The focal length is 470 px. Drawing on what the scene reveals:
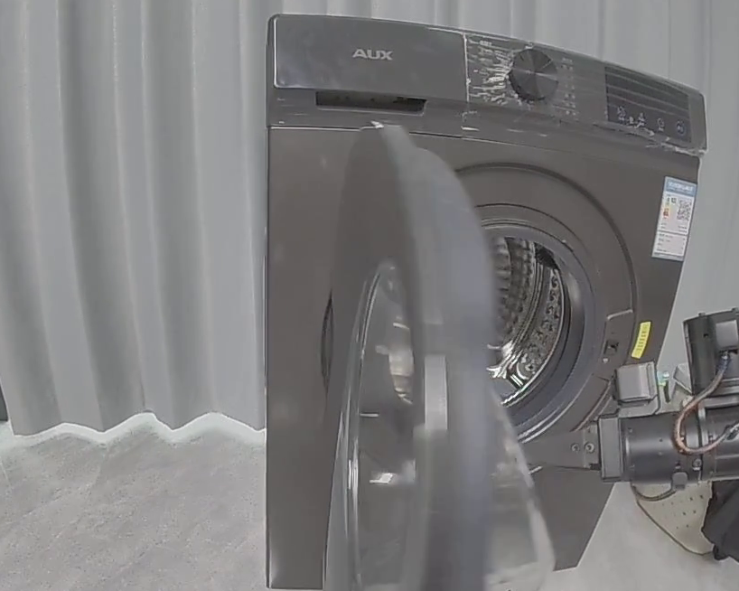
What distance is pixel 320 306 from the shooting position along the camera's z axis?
21.75 inches

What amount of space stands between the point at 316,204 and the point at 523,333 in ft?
1.223

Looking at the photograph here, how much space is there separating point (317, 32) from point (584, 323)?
49.2 cm

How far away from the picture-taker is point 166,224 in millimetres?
975

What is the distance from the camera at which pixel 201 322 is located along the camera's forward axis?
1.077 m

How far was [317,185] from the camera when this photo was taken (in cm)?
51.9

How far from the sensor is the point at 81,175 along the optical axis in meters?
0.905

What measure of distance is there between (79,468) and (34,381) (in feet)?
0.863

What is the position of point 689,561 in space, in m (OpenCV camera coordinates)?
(0.716, 0.528, 0.836)

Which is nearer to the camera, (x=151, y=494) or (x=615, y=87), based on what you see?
(x=615, y=87)

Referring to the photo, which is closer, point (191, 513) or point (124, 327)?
point (191, 513)

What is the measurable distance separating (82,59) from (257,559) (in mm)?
1097

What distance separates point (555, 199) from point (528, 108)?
0.379 feet

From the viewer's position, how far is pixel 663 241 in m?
0.626

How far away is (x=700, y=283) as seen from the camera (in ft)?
4.480

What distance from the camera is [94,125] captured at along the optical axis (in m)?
0.902

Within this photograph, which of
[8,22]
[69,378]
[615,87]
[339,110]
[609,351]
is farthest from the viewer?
[69,378]

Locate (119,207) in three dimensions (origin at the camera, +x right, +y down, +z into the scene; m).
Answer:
(-0.550, -0.214, 0.965)

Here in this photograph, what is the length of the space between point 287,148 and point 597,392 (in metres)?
0.535

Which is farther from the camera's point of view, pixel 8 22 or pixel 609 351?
pixel 8 22

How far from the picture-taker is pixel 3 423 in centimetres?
99.0

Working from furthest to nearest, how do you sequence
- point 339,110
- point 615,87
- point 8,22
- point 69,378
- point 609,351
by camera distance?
point 69,378 > point 8,22 > point 609,351 > point 615,87 > point 339,110

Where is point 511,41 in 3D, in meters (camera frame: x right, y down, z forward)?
(0.171, -0.294, 0.524)
